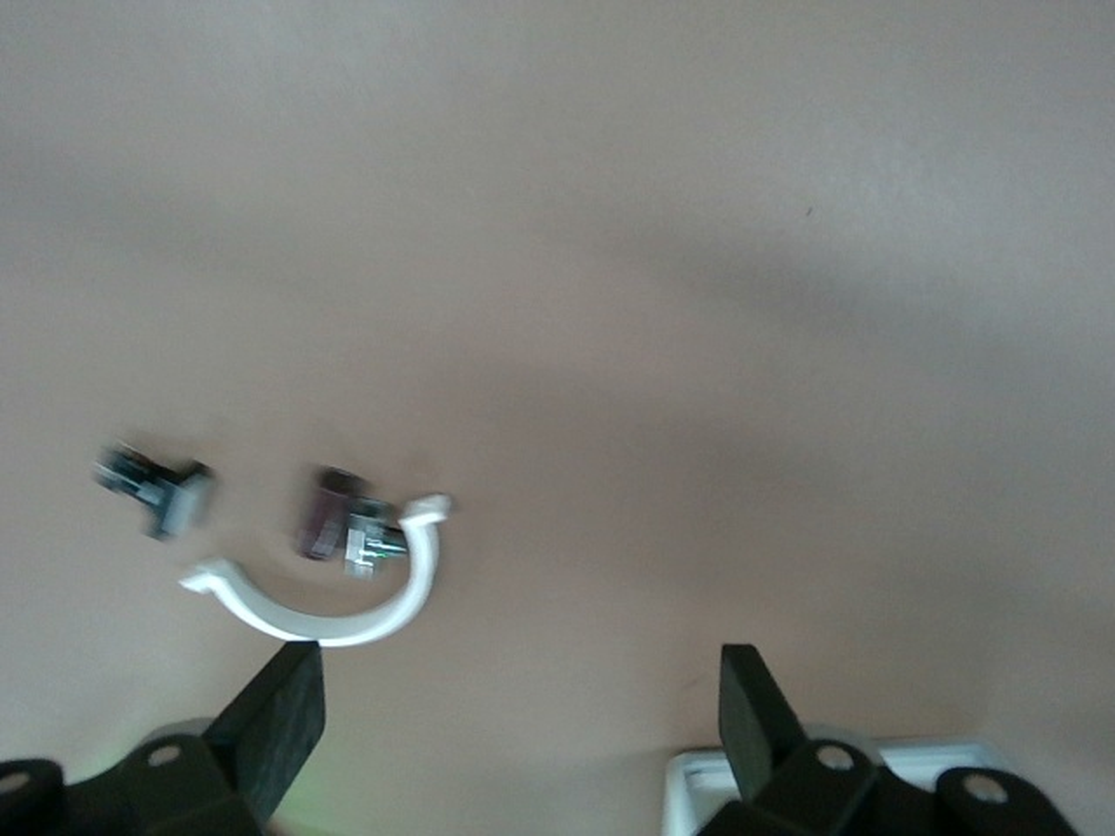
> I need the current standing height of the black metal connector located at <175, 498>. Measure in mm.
25 mm
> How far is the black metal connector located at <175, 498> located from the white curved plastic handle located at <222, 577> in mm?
73 mm
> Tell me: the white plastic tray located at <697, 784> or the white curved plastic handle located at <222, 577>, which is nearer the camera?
the white curved plastic handle
